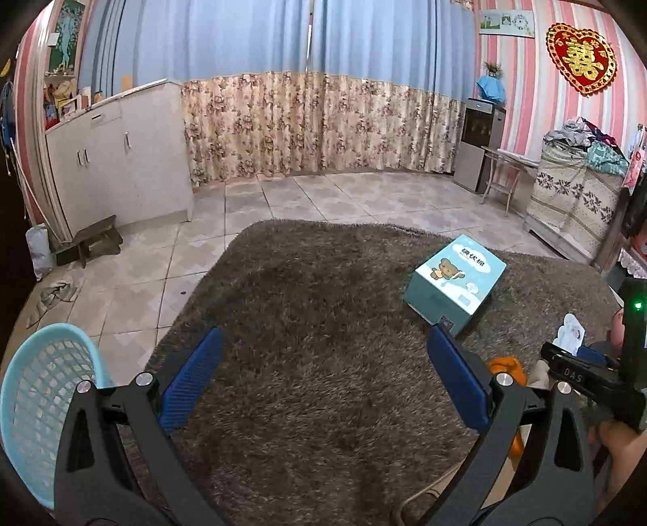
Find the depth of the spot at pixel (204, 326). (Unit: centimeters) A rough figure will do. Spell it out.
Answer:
twenty-one centimetres
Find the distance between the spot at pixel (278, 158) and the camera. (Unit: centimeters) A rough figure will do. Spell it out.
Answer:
two hundred two centimetres
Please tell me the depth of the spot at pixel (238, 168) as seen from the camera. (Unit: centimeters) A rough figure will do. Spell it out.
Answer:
one hundred ninety-six centimetres
